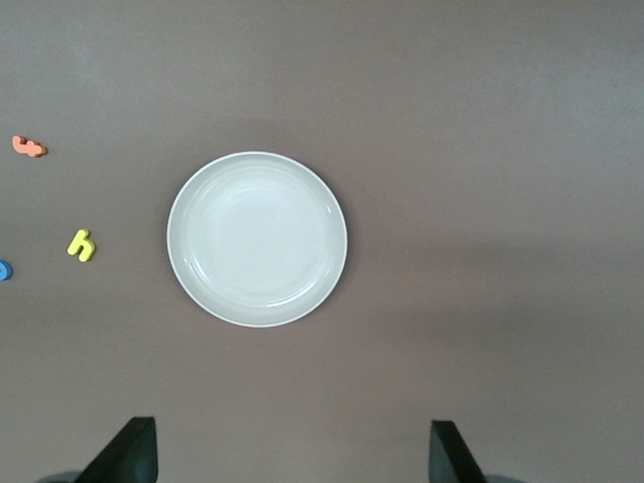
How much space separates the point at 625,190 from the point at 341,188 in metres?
0.329

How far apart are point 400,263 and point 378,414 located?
0.203 meters

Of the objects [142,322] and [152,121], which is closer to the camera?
[152,121]

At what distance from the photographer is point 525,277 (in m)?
0.553

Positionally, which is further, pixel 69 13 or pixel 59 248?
pixel 59 248

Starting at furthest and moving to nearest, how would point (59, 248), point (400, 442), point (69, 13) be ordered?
1. point (400, 442)
2. point (59, 248)
3. point (69, 13)

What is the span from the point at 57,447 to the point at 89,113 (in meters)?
0.426

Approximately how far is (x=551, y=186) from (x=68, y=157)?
545 millimetres

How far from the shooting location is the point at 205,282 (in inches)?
21.34

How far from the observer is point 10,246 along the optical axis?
1.771 ft

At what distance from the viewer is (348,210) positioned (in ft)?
1.753

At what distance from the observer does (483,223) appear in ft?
1.768

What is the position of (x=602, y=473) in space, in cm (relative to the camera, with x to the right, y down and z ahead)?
(38.1, 31.5, 60.8)

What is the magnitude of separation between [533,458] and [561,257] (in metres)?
0.277

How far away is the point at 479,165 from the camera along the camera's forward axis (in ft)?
1.723

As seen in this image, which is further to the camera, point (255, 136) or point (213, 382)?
point (213, 382)

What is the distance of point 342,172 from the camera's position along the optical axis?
52.6cm

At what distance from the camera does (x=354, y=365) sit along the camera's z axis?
57.4cm

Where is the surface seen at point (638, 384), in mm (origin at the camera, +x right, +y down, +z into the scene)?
(408, 185, 582)

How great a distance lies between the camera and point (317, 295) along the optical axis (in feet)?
1.769

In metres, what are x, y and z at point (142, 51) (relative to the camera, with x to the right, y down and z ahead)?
(-0.189, -0.200, 0.498)

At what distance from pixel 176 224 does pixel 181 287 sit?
8.1 centimetres

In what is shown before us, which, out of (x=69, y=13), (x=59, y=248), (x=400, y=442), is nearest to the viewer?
(x=69, y=13)
